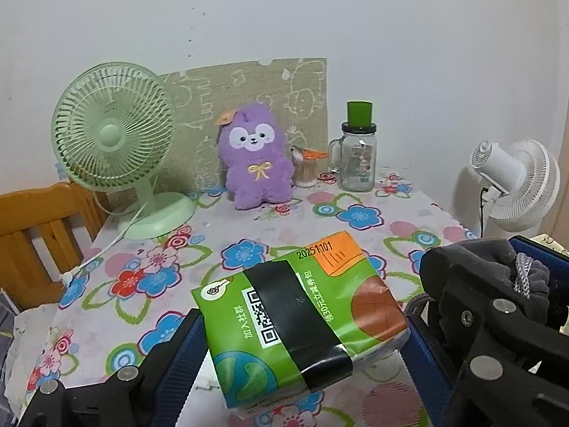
To push the purple plush toy toward the white fan @ (523, 172), which side of the purple plush toy does my hand go on, left or right, from the camera's view?
Answer: Left.
If someone accidentally deleted half the image and the white fan @ (523, 172) vanished, which half went, left or right?
Answer: Right.
To make the green lid's bounding box enclose the green desk fan @ (114, 119) as well, do you extend it on the right or left side?
Answer: Left.
Suppose the photo fades out column by column, beginning on the right. Is the green desk fan @ (114, 119) gone before the middle of the picture?
Answer: No.
When passing the purple plush toy over to the green lid, does the object travel rightward in the photo?
Answer: Yes.
For a time-of-flight sensor at the lens, would the green lid or the green desk fan @ (114, 119) return its echo later? Answer the green desk fan @ (114, 119) or the green lid.
Answer: The green lid.
